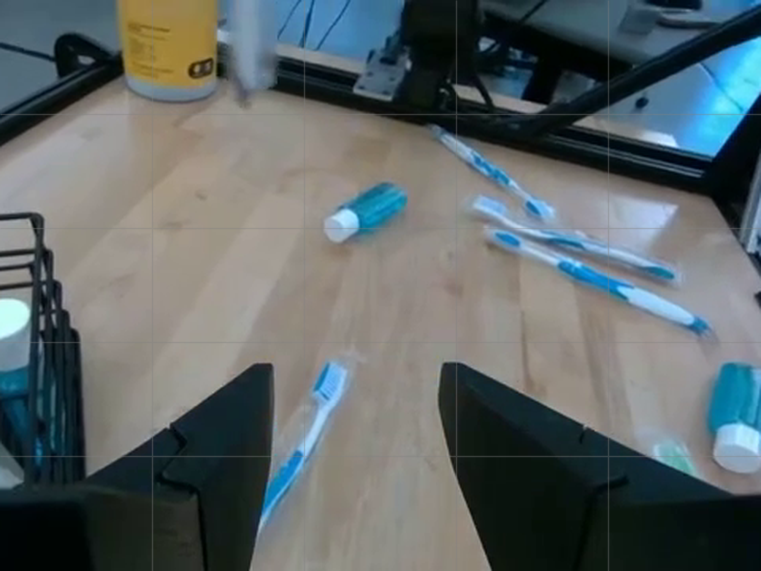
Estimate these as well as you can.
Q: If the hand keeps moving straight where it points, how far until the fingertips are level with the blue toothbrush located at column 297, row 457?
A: 136 mm
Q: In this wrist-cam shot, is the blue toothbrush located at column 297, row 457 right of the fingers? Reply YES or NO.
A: NO
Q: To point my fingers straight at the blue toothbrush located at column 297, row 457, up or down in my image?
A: Down
